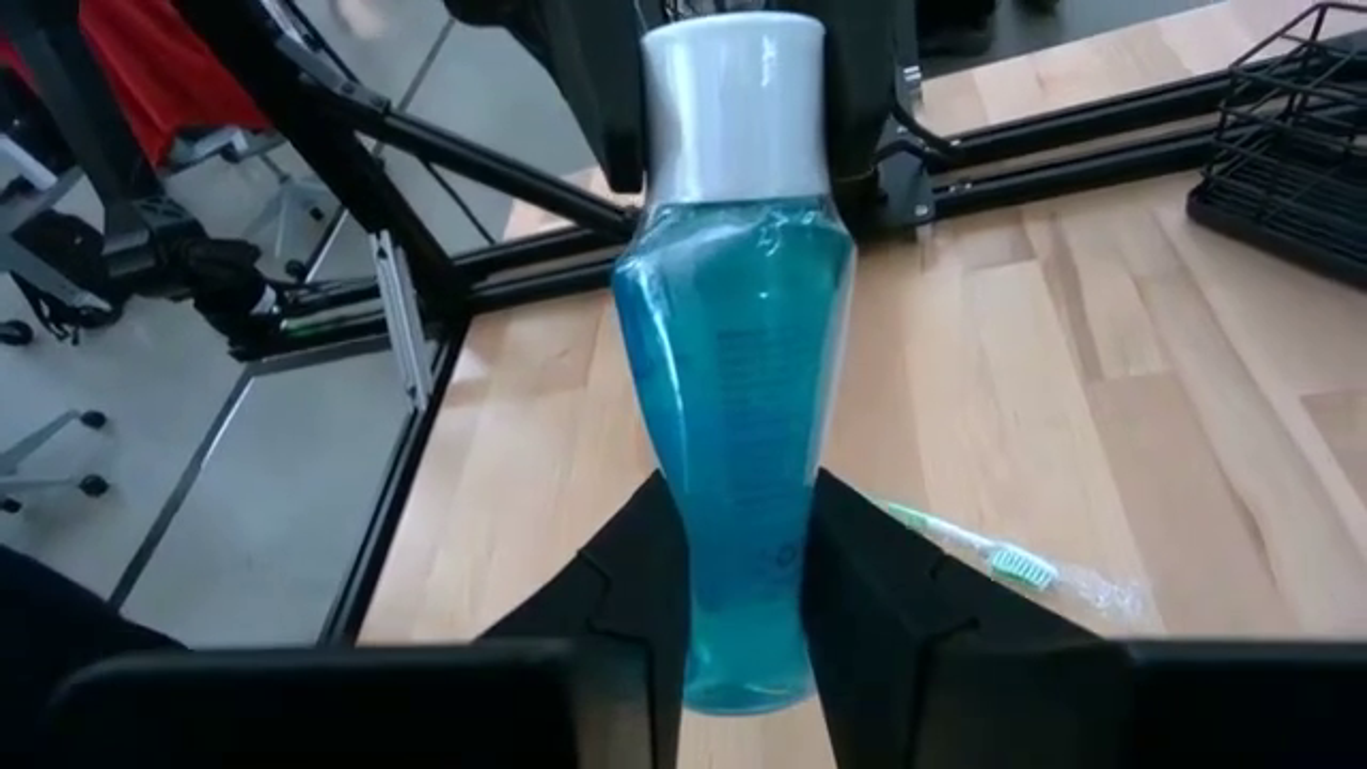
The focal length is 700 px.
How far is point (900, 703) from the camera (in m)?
0.07
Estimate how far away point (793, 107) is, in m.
0.08
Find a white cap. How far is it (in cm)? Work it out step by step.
Position in the image: (733, 86)
Edges: (648, 111), (823, 103)
Size in the image = sqrt((823 - 648)**2 + (111 - 103)**2) = 175 px
Real size ~ 2.1 cm
Distance from the camera = focal length * real size / size in the image = 700 * 2.1 / 175 = 8.4 cm
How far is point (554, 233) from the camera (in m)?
0.64
